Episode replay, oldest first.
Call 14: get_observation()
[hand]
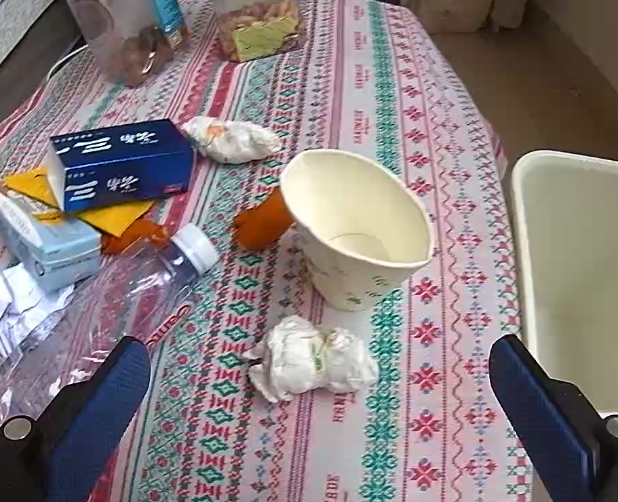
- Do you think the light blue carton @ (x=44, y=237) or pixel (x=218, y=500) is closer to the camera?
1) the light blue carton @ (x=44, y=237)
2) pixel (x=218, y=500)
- 2)
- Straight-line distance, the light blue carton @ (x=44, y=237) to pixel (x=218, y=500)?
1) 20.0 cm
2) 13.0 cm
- 1)
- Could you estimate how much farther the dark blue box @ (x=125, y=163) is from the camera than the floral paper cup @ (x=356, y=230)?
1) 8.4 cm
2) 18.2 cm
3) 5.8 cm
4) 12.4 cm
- 3)
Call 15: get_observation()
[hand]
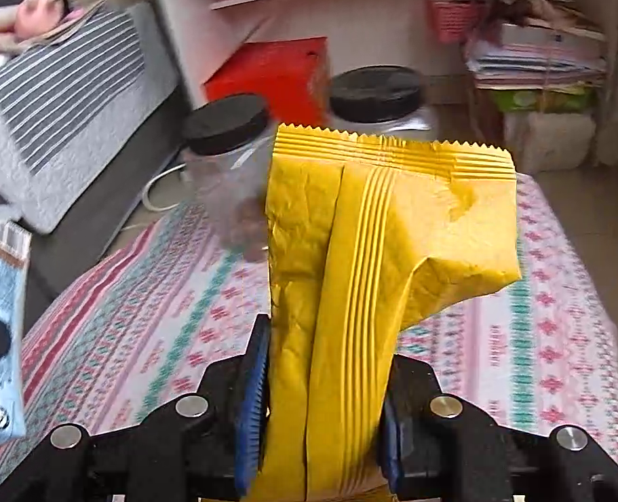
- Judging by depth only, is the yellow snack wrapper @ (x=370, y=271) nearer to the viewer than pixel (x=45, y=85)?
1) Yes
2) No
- 1)
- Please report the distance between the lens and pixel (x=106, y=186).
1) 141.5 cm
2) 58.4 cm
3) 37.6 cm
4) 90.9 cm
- 4)
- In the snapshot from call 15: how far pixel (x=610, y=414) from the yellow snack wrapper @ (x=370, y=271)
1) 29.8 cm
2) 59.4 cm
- 1)
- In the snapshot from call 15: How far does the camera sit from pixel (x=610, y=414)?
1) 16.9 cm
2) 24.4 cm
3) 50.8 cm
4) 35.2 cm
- 2)
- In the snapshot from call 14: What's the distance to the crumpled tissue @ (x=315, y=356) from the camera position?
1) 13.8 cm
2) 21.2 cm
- 2)
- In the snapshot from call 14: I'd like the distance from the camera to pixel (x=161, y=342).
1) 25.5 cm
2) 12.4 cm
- 1)
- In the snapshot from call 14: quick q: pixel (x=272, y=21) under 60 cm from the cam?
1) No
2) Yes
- 2)
